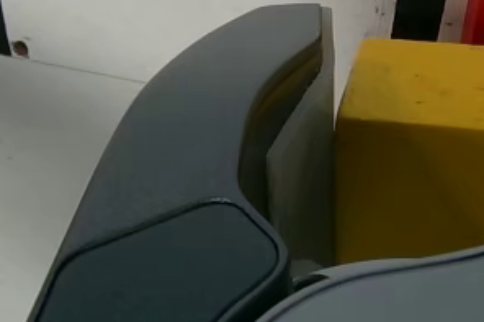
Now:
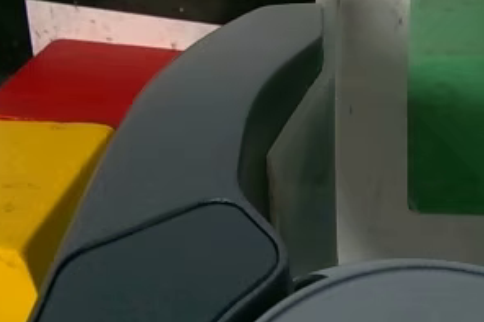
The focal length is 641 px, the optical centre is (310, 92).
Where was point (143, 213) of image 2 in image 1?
on the gripper
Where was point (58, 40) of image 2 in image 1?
out of view
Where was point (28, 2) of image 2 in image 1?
out of view
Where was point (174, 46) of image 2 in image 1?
out of view
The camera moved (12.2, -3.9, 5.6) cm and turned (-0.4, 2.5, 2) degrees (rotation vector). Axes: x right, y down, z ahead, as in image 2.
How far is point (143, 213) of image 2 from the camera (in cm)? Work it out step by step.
Same point in image 1: it moves with the camera, so can't triangulate
Estimated depth ≈ 7.6 cm
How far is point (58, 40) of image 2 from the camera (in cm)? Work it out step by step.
Same point in image 1: out of view, so can't triangulate
Estimated depth ≈ 18.1 cm
